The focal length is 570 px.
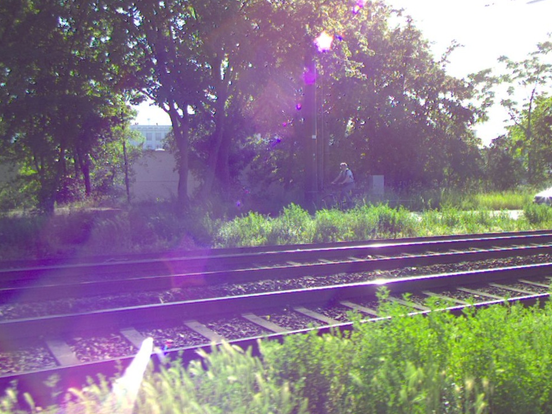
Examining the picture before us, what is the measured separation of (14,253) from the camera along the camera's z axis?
8516 mm

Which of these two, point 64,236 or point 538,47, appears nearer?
point 64,236

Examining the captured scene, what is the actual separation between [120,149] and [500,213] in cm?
1848

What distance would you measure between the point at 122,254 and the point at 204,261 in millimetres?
1318

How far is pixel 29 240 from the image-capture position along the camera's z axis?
912 centimetres

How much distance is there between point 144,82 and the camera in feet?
53.9

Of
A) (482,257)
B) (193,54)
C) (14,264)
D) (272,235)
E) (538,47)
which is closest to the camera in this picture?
(14,264)

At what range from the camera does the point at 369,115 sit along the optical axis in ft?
113

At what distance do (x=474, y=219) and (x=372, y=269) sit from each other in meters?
7.66

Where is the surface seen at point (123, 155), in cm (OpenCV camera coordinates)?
(-748, -243, 2753)

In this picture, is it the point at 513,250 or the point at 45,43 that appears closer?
the point at 513,250

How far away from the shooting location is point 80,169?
26.6m

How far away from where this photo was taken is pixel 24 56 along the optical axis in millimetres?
14043

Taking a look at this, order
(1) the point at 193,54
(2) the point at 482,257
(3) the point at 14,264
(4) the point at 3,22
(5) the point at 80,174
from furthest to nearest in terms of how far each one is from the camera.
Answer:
(5) the point at 80,174 → (1) the point at 193,54 → (4) the point at 3,22 → (2) the point at 482,257 → (3) the point at 14,264

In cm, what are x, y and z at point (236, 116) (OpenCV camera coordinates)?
(-168, -366, 2372)

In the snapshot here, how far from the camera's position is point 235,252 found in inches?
382

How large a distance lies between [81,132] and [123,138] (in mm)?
12365

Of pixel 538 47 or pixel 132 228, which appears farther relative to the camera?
pixel 538 47

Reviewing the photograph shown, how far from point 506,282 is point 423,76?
3387cm

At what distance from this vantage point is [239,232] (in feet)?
36.4

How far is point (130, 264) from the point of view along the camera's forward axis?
28.4 ft

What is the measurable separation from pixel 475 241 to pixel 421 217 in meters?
2.02

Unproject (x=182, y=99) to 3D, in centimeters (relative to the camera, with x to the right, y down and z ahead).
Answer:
(-301, -332, 1792)
